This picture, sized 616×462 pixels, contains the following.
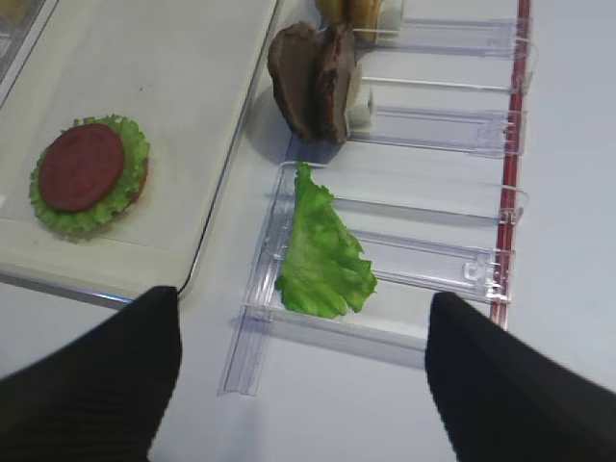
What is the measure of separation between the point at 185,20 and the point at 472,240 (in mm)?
361

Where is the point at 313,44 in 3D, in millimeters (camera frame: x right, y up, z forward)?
(2, 134, 368)

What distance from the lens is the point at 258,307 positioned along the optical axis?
1.183 ft

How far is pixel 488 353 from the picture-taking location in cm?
8.8

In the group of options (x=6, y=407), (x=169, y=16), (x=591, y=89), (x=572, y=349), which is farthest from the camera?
(x=169, y=16)

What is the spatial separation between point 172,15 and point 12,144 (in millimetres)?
206

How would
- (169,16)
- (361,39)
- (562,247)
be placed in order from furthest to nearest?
(169,16) → (361,39) → (562,247)

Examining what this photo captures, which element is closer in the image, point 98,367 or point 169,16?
point 98,367

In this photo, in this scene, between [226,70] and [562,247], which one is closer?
[562,247]

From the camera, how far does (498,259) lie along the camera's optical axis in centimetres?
34.1

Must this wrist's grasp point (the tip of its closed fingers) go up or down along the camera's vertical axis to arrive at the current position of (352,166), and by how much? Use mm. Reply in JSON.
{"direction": "up", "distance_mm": 67}

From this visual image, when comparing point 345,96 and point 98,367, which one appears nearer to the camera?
point 98,367

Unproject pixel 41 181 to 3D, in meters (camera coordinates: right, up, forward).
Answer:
(-0.233, 0.030, 0.410)

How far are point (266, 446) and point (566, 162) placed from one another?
30.1cm

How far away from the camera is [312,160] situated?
401 millimetres

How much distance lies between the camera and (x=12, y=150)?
0.46 metres

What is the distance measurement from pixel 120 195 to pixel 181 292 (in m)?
0.10

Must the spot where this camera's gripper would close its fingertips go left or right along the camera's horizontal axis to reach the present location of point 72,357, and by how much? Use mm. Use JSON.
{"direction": "left", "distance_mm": 40}

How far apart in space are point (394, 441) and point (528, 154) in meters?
0.23

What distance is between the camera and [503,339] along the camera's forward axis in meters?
0.09

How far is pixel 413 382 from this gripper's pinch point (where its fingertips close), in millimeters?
228

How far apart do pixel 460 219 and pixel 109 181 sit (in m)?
0.28

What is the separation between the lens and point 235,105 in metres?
0.44

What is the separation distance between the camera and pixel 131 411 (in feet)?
0.31

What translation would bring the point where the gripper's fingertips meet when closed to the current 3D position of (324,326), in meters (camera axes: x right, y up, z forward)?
(0.011, -0.056, 0.224)

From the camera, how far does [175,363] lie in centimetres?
11.8

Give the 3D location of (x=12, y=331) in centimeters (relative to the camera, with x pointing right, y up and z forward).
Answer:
(-24.8, -9.6, 39.5)
